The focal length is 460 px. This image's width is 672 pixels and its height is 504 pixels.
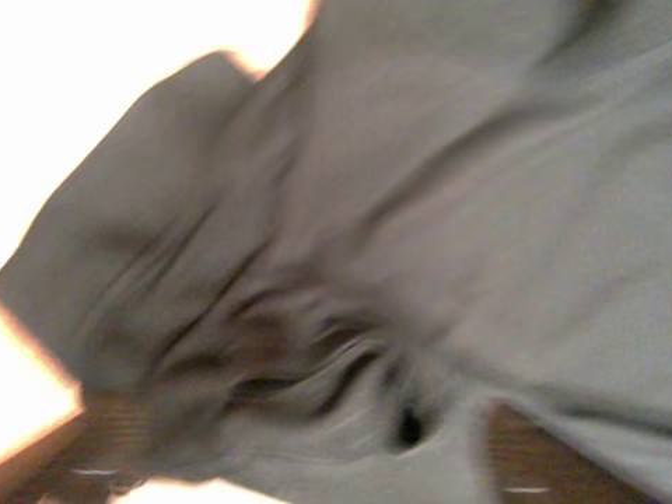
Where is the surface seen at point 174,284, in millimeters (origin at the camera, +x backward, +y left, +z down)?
(-237, 86, 17)

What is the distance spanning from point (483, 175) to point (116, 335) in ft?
0.696

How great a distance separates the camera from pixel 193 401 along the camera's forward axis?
25.0 centimetres

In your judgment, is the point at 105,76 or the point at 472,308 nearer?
the point at 105,76

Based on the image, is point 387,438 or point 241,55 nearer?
point 241,55

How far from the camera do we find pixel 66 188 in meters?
0.224

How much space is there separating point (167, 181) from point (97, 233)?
4.6 centimetres

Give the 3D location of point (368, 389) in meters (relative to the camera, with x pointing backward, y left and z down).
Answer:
(-0.256, -0.018, 0.077)

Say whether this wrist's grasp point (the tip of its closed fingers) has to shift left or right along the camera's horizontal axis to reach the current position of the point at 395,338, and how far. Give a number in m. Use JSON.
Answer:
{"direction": "right", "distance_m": 0.038}

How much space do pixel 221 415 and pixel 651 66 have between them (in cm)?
28.9

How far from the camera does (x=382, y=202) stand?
0.776ft

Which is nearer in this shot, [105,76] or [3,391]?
[105,76]

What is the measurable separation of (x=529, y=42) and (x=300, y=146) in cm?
12.3

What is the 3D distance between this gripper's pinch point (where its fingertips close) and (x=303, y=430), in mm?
177

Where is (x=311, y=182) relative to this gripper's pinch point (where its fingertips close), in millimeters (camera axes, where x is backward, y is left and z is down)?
(-137, 7, -69)

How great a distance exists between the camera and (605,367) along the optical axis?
0.857ft

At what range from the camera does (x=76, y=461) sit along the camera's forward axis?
0.221 feet

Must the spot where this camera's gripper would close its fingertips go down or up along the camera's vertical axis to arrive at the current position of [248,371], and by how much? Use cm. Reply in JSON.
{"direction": "down", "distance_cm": 3.2}

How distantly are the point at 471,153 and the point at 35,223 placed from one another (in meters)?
0.227

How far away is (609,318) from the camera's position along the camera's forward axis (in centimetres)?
25.7

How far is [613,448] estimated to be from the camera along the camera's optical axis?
0.271 m

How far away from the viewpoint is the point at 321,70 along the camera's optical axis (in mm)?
222

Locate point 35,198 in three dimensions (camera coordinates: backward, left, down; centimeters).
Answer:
(-22.4, 15.4, -2.8)

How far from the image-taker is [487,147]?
23.5cm

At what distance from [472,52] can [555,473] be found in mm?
207
